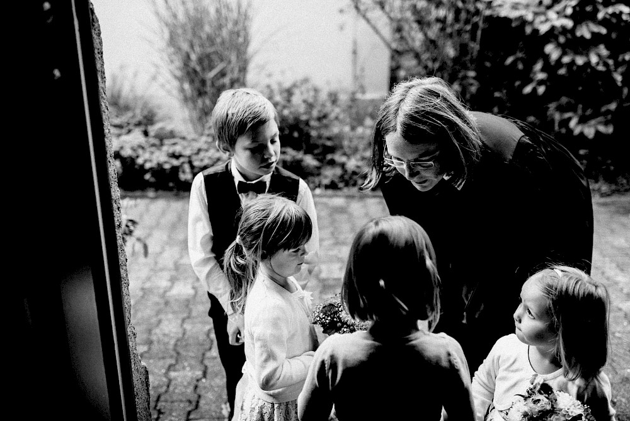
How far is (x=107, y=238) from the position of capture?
164 centimetres

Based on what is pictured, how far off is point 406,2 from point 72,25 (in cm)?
637

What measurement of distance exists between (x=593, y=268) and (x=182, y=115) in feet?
18.6

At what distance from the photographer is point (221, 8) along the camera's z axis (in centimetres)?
729

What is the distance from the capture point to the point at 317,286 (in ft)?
15.2

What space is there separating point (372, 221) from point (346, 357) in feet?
1.29

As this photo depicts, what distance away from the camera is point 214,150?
7008mm

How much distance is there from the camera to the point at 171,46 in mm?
7379

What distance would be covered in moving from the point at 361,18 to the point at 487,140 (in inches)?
240

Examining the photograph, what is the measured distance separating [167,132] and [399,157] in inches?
223

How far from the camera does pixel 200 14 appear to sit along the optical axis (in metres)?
7.27

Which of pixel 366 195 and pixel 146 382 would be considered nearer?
pixel 146 382

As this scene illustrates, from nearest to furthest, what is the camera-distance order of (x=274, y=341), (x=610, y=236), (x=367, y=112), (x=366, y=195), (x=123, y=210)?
(x=274, y=341)
(x=123, y=210)
(x=610, y=236)
(x=366, y=195)
(x=367, y=112)

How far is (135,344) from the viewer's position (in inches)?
89.6

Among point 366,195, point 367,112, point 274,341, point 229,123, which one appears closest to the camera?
point 274,341

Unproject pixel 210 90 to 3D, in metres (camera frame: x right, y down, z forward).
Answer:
(-1.38, -1.59, 7.44)

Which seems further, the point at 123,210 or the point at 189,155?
the point at 189,155

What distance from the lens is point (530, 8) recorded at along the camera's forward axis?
618 cm

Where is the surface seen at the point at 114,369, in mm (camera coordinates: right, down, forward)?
(-638, 507, 1787)

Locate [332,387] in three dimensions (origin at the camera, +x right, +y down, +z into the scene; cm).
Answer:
(5, 51, 162)

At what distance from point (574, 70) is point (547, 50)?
43 cm

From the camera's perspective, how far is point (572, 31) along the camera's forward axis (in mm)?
6211

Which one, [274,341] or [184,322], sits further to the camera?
[184,322]
